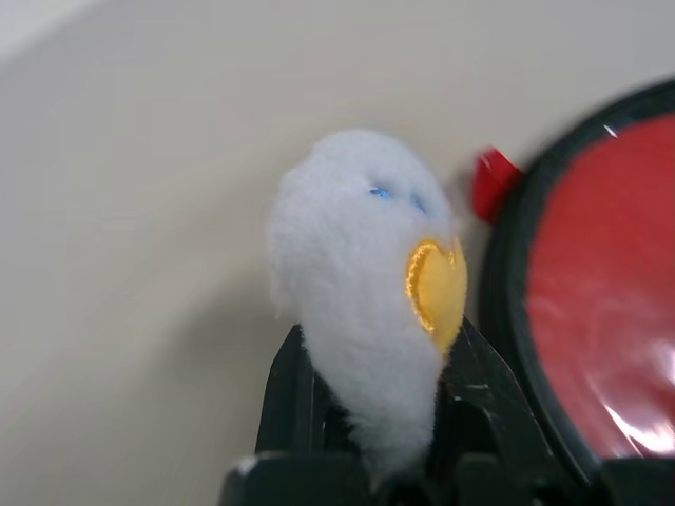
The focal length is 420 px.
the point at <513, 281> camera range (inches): 4.9
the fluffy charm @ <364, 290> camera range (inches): 2.3
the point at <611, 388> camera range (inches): 4.7
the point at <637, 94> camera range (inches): 6.2
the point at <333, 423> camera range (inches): 2.4
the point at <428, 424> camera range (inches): 2.5
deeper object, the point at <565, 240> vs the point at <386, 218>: point at <565, 240>
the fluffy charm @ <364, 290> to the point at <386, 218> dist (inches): 0.5
